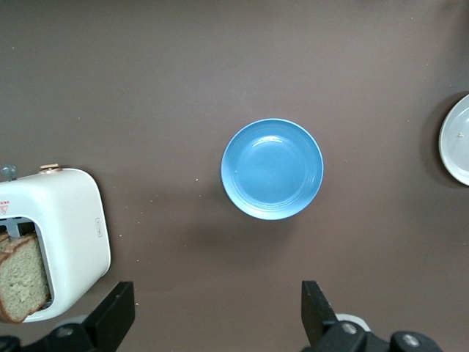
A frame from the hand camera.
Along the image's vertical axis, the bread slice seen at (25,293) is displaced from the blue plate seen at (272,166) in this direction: down.
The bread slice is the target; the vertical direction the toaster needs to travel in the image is down.
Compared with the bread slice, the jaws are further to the right in the image.
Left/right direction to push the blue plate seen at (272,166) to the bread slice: left.
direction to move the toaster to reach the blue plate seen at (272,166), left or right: right
